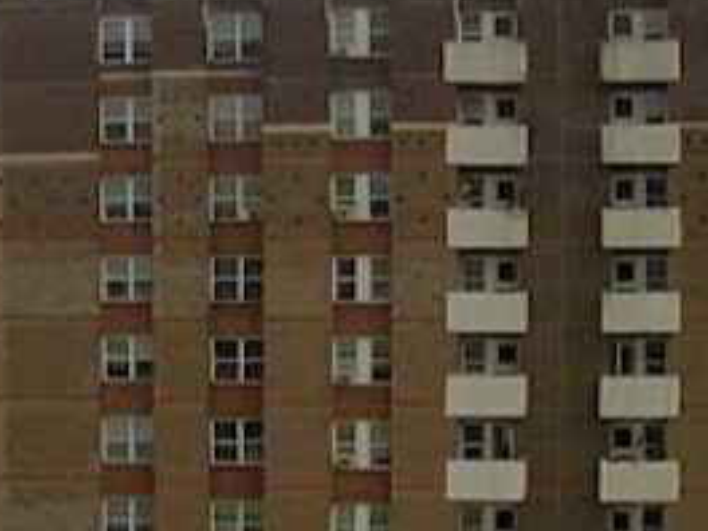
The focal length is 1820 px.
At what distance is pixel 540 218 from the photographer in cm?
4361

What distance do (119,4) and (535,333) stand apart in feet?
43.4

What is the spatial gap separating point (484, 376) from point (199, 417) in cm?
713

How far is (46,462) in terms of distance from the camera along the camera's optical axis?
46245 mm

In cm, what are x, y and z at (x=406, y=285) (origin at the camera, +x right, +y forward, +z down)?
(126, 4399, 48)

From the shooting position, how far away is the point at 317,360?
4454 cm

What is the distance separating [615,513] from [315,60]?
1323 cm

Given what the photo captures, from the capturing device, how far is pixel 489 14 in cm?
4407

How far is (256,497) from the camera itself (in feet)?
149

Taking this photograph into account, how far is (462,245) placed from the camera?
43.6m

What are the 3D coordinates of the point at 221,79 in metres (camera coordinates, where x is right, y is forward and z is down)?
(-3.23, 45.17, -4.56)

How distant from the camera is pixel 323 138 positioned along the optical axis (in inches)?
1747

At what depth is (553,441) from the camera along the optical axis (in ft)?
144

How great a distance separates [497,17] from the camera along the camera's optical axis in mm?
44077

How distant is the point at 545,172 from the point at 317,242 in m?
5.78

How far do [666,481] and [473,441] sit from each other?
15.7ft

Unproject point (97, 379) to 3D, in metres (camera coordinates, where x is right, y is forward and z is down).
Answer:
(-6.32, 45.90, 2.83)

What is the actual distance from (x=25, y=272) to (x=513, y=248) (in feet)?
40.2
